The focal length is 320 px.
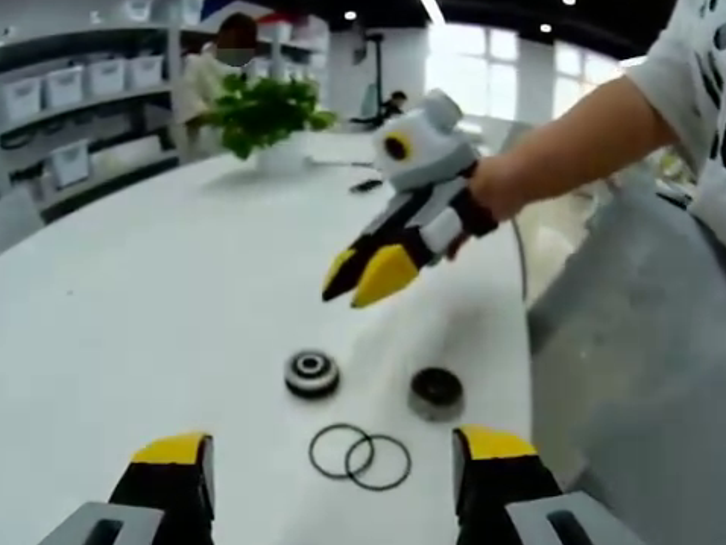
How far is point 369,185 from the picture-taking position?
736 mm

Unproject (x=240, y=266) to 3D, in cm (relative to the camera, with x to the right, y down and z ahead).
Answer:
(-16.4, -0.9, 41.6)

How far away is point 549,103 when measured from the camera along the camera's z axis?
3.826 metres

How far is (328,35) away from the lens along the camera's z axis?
4.033 m

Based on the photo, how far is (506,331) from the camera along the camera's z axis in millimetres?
313

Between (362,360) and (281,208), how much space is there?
433mm

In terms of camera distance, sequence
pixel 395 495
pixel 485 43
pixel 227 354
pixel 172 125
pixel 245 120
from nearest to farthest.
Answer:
pixel 395 495
pixel 227 354
pixel 245 120
pixel 172 125
pixel 485 43

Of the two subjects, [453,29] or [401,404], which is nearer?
[401,404]

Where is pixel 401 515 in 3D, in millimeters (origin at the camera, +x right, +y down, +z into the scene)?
(28, 147, 157)

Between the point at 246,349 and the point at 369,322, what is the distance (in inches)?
4.83

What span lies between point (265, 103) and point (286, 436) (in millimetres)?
772

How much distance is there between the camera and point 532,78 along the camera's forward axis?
12.333 feet

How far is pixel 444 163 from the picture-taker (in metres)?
0.249

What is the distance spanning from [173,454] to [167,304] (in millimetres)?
312

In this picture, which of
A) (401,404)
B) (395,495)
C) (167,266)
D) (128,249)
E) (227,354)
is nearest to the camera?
(395,495)

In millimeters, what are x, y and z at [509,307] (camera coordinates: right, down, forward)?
(172, 39, 351)

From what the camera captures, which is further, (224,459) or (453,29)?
(453,29)

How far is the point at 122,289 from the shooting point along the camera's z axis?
1.179 feet

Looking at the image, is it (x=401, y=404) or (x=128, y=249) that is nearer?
(x=401, y=404)

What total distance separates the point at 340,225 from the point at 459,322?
28.9 cm

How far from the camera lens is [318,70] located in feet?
12.768

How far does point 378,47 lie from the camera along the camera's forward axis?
6.059 feet

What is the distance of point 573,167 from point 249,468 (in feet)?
1.223
